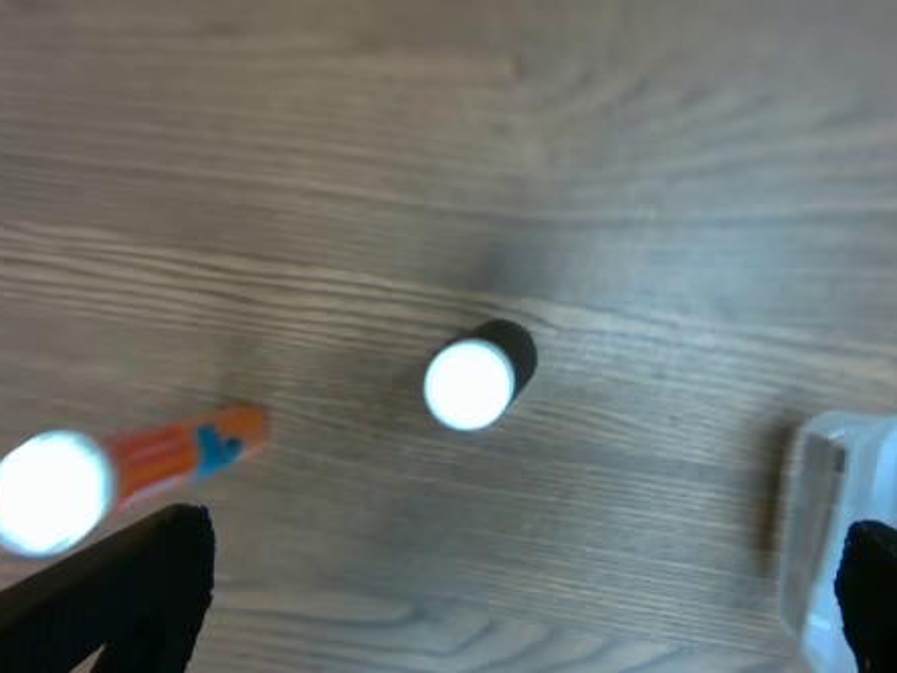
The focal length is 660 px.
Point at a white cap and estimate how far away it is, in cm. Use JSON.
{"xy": [47, 494], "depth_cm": 19.4}
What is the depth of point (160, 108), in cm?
34.2
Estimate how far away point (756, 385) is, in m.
0.328
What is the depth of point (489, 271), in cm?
33.3
